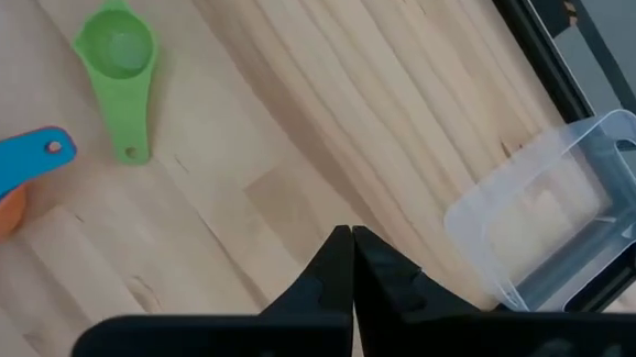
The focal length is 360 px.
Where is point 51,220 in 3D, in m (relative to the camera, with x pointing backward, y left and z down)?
(-0.320, 0.239, 0.038)

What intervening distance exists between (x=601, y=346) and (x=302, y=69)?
0.348 metres

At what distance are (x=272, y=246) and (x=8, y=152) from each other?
22.2cm

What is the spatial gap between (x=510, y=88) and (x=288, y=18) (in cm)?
25.4

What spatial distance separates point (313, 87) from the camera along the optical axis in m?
0.360

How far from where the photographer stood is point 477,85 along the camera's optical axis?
1.282 feet

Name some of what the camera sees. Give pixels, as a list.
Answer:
- clear basket [552,215]

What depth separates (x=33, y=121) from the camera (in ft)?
1.042

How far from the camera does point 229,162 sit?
1.137ft

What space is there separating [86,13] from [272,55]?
171mm

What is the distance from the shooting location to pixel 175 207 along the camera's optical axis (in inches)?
13.32

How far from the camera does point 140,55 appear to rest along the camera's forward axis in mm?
312

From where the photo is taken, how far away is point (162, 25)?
33.6 centimetres

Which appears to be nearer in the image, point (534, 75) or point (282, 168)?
point (282, 168)

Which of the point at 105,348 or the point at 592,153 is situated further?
the point at 592,153

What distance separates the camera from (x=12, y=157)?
26.2cm

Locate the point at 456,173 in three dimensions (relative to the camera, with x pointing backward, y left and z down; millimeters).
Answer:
(-387, -149, -6)
